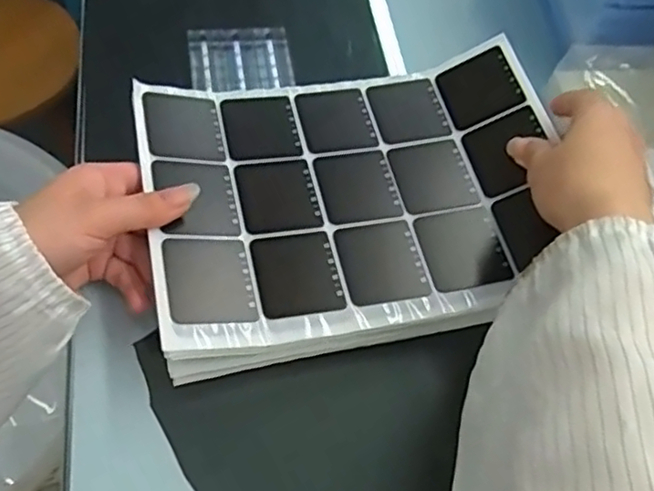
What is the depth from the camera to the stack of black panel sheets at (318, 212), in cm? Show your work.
Opposite edges: (141, 180), (553, 127)
True span across the view: about 26.7 cm
Span in the image = sqrt((553 - 141)^2 + (180 - 127)^2) = 415 px
Focal length: about 630 px
Distance from the camera = focal length * true span / span in the image = 630 * 26.7 / 415 = 40.5 cm
